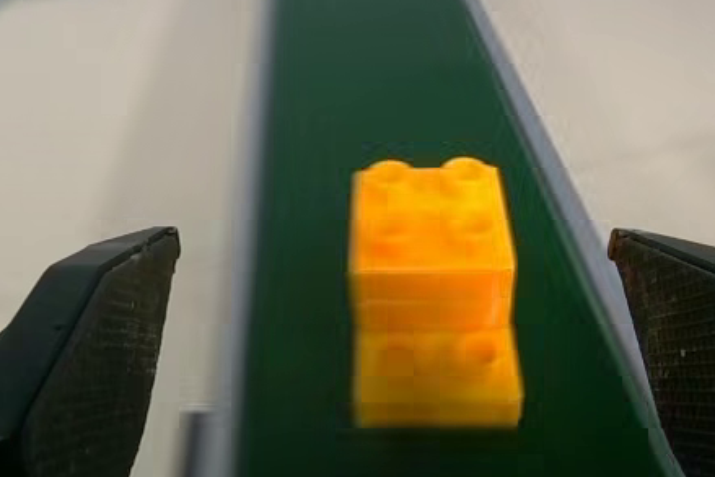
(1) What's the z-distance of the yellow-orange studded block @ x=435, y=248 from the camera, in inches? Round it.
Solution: Roughly 4 inches from the viewpoint.
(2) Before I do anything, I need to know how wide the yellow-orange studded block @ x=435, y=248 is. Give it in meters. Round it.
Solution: Around 0.03 meters, I'd say.
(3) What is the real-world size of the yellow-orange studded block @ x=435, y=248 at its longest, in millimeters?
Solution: around 47 millimeters
